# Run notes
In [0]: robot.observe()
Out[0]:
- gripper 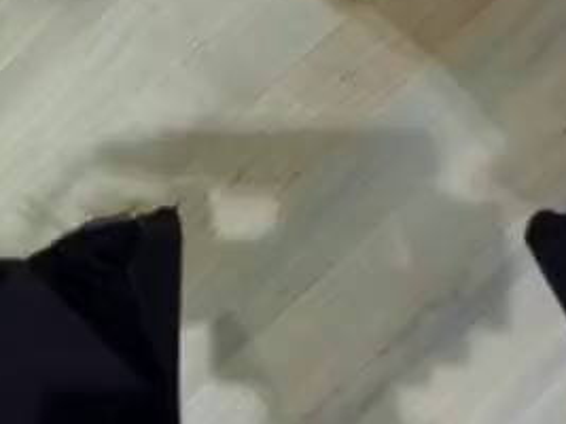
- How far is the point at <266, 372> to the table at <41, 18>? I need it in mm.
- 224 mm
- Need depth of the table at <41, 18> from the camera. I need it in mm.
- 402 mm
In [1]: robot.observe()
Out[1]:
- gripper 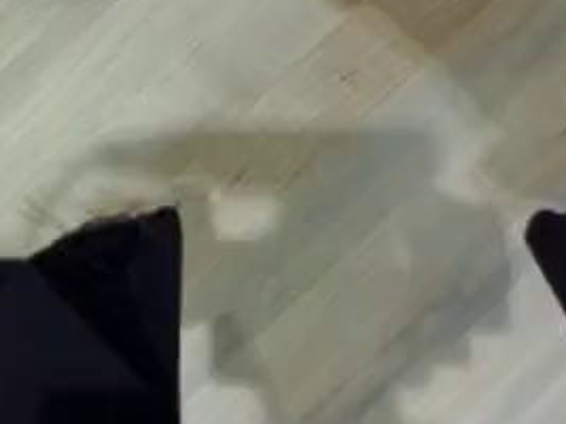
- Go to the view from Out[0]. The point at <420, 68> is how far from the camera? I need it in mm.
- 415 mm
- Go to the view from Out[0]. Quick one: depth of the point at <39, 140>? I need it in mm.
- 401 mm
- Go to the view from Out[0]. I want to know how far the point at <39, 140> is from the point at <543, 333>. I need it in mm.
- 280 mm
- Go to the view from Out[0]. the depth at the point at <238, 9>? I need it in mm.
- 409 mm
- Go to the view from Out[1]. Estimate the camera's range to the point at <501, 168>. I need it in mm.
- 417 mm
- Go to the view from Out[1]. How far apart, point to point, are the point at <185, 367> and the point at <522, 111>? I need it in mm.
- 220 mm
